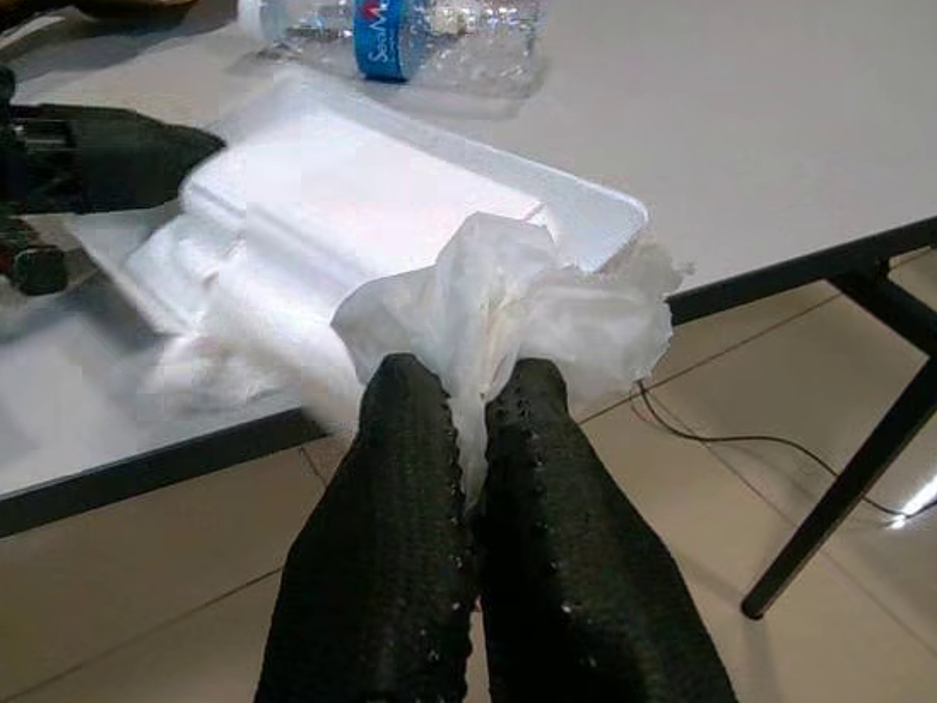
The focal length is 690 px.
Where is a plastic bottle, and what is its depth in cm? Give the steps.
Location: (423, 29)
Opposite edges: (239, 20), (534, 37)
Size in pixels = sqrt((534 - 239)^2 + (37 - 20)^2) = 295 px
Real size: about 15.3 cm
Distance from the camera = focal length * real size / size in pixels = 690 * 15.3 / 295 = 35.8 cm
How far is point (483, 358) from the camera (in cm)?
8.4
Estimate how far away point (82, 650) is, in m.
0.820
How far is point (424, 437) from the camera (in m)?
0.070
